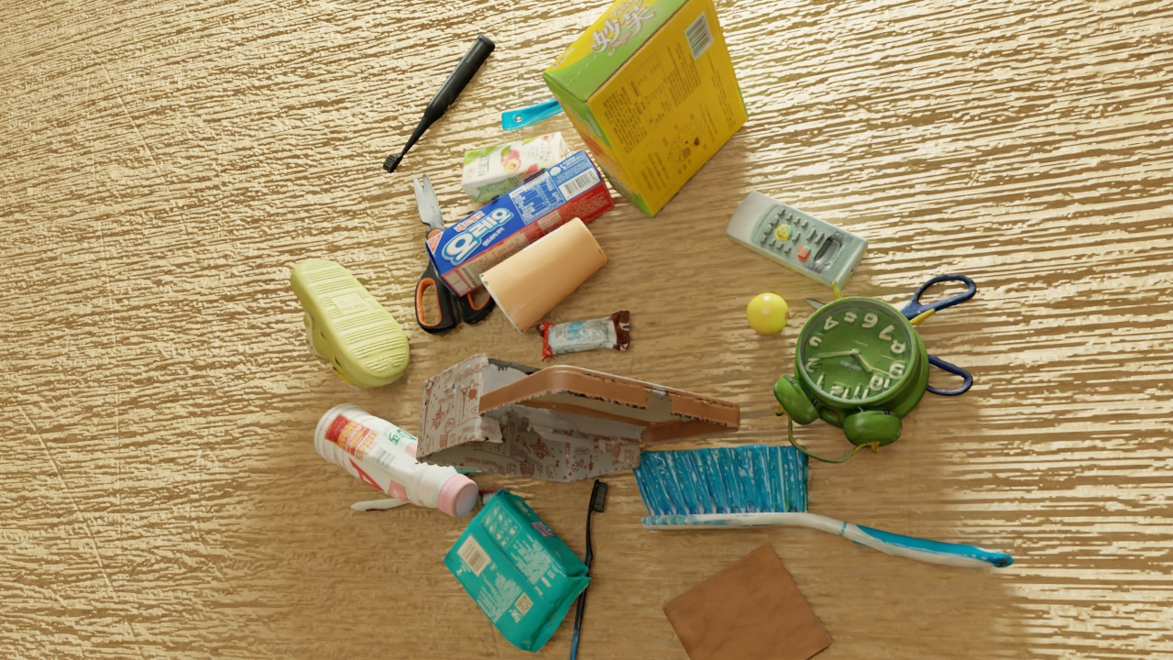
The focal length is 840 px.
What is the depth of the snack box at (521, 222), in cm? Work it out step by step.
Edge pixels: (438, 271), (601, 177)
Real size across the view ≈ 20.8 cm
Size in pixels = √((601 − 438)² + (271 − 177)²) = 188 px
Depth = focal length × real size / size in pixels = 840 × 20.8 / 188 = 92.9 cm
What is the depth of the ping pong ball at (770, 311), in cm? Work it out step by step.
Edge pixels: (745, 314), (789, 314)
Real size across the view ≈ 4.2 cm
Size in pixels = 789 − 745 = 44 px
Depth = focal length × real size / size in pixels = 840 × 4.2 / 44 = 80.2 cm
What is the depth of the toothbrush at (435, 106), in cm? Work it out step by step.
Edge pixels: (488, 39), (387, 172)
Real size across the view ≈ 21.3 cm
Size in pixels = √((488 − 387)² + (172 − 39)²) = 167 px
Depth = focal length × real size / size in pixels = 840 × 21.3 / 167 = 107.1 cm
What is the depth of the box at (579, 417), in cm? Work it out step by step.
Edge pixels: (424, 384), (739, 427)
Real size across the view ≈ 27.2 cm
Size in pixels = √((739 − 424)² + (427 − 384)²) = 318 px
Depth = focal length × real size / size in pixels = 840 × 27.2 / 318 = 71.8 cm
